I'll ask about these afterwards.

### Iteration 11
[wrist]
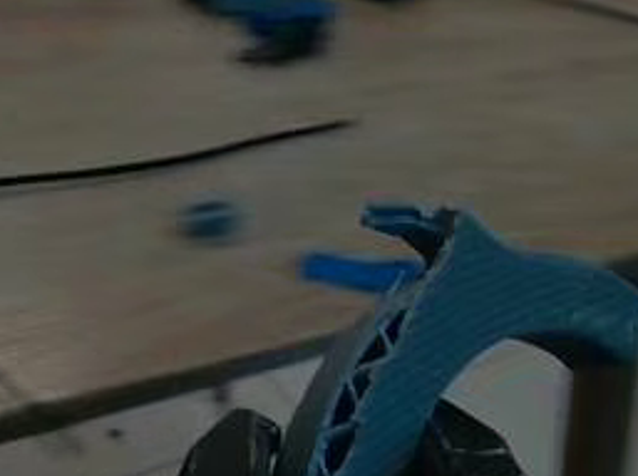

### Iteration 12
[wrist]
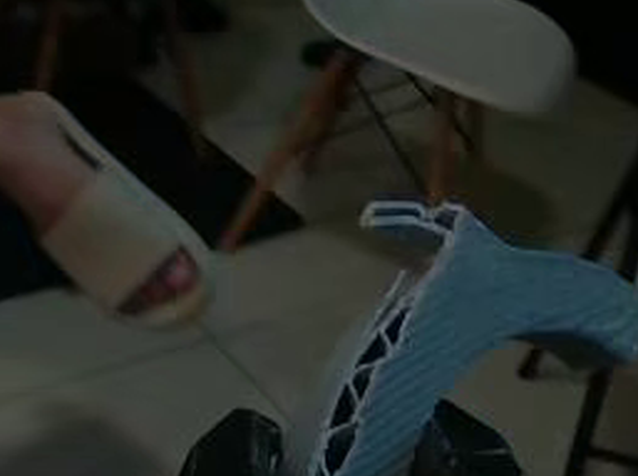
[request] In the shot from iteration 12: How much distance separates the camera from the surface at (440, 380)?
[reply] 9.3 centimetres
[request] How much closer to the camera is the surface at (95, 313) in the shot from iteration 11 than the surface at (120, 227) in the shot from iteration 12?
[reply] 53.8 centimetres
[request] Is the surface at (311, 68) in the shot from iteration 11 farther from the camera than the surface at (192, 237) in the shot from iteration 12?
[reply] No
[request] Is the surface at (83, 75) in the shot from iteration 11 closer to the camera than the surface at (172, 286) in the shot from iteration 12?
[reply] Yes
